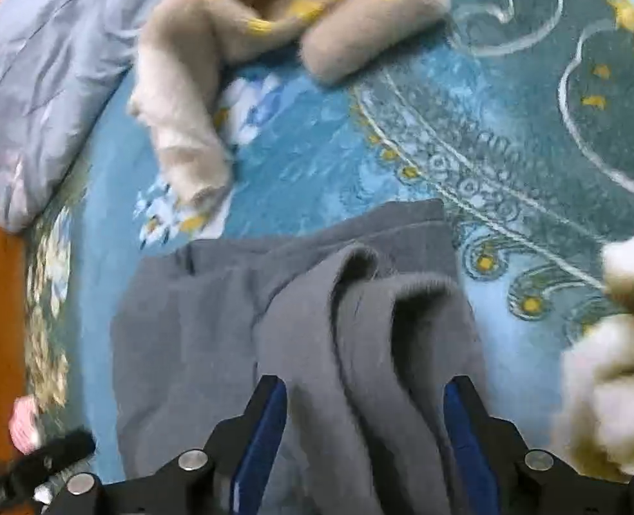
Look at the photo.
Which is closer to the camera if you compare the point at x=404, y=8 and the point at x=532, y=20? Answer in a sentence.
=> In the depth comparison of the point at x=404, y=8 and the point at x=532, y=20, the closer one is the point at x=532, y=20.
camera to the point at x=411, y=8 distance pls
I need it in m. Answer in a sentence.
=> In camera coordinates, the point at x=411, y=8 has a depth of 0.181 m.
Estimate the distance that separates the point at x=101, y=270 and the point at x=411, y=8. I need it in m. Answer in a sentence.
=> The straight-line distance between the point at x=101, y=270 and the point at x=411, y=8 is 0.455 m.
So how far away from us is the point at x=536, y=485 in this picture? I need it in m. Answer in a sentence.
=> The point at x=536, y=485 sits 0.061 m from the camera.
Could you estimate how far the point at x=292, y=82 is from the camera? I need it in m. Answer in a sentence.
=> From the lens, the point at x=292, y=82 is about 0.259 m away.
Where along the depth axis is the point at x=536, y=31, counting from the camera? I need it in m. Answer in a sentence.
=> The estimated depth of the point at x=536, y=31 from the camera is 0.153 m.
